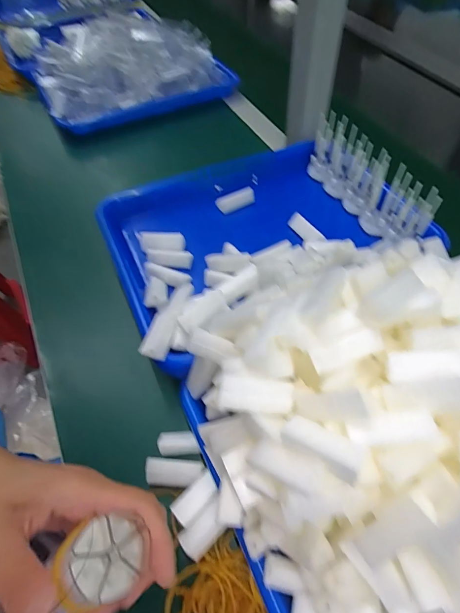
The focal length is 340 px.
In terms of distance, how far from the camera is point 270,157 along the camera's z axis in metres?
0.471

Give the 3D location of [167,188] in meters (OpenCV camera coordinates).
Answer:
(-0.074, -0.143, 0.441)

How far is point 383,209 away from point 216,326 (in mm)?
255

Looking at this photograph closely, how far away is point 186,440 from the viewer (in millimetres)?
291

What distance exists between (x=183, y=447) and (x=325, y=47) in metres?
0.510

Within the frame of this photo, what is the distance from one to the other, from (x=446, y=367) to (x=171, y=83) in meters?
0.666

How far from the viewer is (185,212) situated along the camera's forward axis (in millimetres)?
470

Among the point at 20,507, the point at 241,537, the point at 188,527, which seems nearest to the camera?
the point at 20,507

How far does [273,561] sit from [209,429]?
0.319 feet

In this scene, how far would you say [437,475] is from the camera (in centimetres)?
17.0

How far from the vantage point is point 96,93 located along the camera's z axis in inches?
25.51

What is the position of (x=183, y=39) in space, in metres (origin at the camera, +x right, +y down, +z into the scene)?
(-0.083, -0.499, 0.692)

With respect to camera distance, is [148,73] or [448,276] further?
[148,73]

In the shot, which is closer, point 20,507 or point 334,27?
point 20,507

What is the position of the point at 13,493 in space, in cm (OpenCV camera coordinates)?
(-11.7, 10.3, 19.1)

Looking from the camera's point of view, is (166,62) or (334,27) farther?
(166,62)

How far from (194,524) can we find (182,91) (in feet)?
2.200

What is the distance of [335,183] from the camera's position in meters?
0.443

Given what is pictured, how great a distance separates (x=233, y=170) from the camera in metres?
0.461

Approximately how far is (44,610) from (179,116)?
70.6 cm

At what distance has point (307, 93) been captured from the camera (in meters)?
0.523

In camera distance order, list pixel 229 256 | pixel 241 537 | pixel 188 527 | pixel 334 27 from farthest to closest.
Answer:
pixel 334 27 → pixel 229 256 → pixel 188 527 → pixel 241 537

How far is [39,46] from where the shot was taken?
0.832 metres
